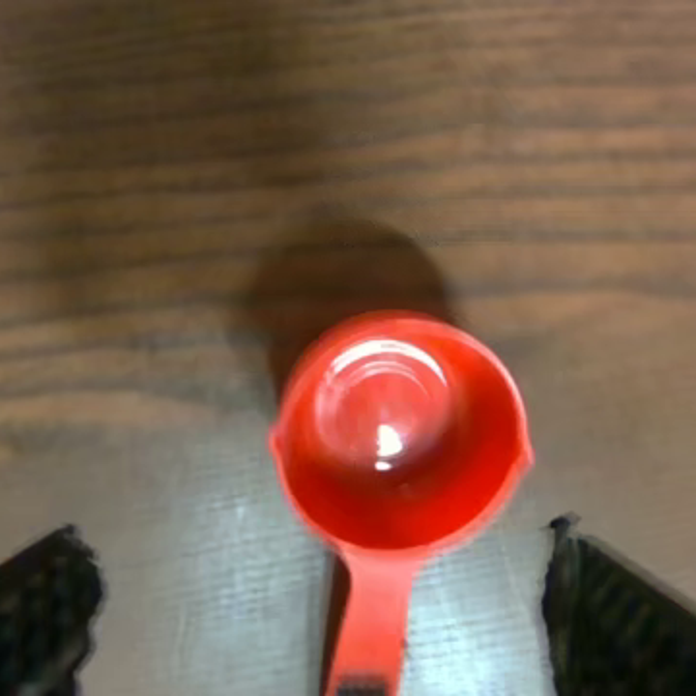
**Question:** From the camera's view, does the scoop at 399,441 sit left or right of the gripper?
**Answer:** right

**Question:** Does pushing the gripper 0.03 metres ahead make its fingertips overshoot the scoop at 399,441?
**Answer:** no

